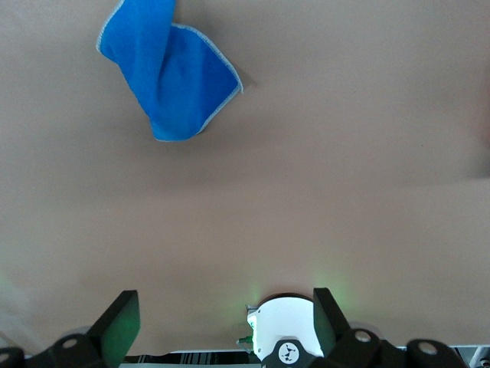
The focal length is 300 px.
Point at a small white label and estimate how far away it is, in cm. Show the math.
Pixel: (288, 350)
Endpoints: (279, 353), (298, 353)
Size in the image = 298 - 279 = 19 px
Actual size ≈ 3.6 cm
Distance from the camera = focal length · actual size / size in the image = 300 · 3.6 / 19 = 56.8 cm
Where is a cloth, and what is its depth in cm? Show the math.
Pixel: (181, 80)
Endpoints: (130, 86), (205, 37)
Size in the image = √((205 - 130)² + (86 - 37)²) = 90 px
Actual size ≈ 10.6 cm
Distance from the camera = focal length · actual size / size in the image = 300 · 10.6 / 90 = 35.3 cm
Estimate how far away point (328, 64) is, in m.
0.36
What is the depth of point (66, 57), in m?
0.37
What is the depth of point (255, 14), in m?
0.33
